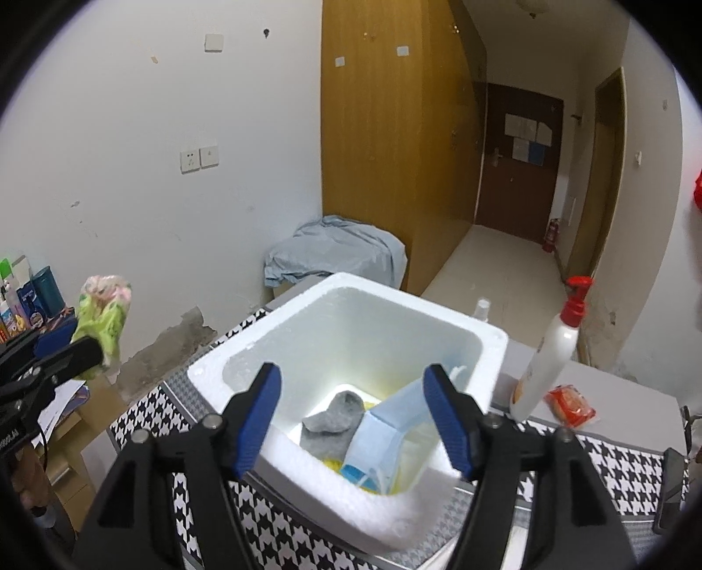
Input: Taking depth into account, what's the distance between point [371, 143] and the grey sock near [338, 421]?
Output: The 3D distance between point [371, 143] and the grey sock near [338, 421] comes to 52.8 inches.
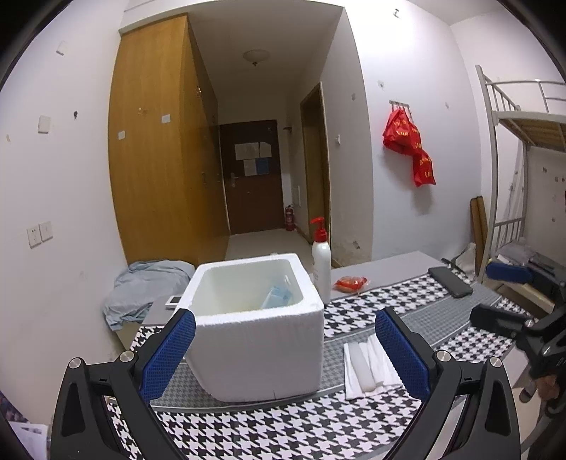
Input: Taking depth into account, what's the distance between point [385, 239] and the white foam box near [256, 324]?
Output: The 3D distance between point [385, 239] and the white foam box near [256, 324] comes to 61.4 inches.
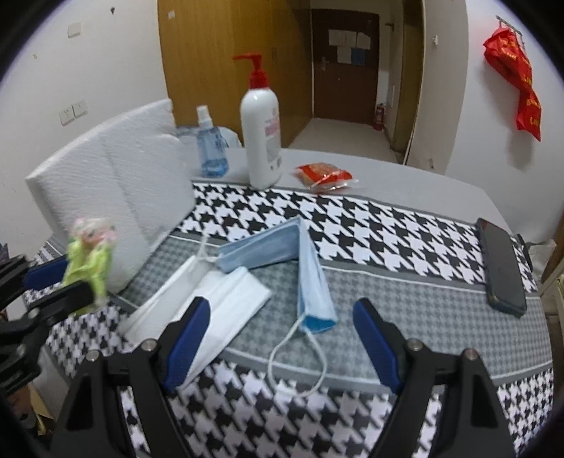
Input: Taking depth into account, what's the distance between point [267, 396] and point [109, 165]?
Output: The 3D distance between point [267, 396] and point [109, 165] comes to 9.4 inches.
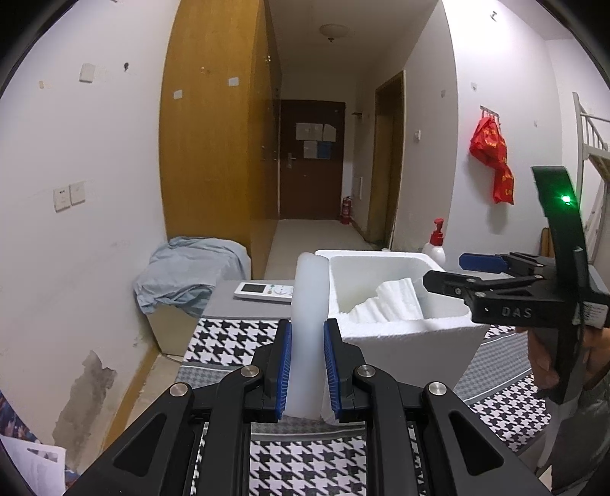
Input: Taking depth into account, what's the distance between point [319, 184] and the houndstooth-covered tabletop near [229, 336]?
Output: The 3D distance between point [319, 184] and the houndstooth-covered tabletop near [229, 336] comes to 145.1 inches.
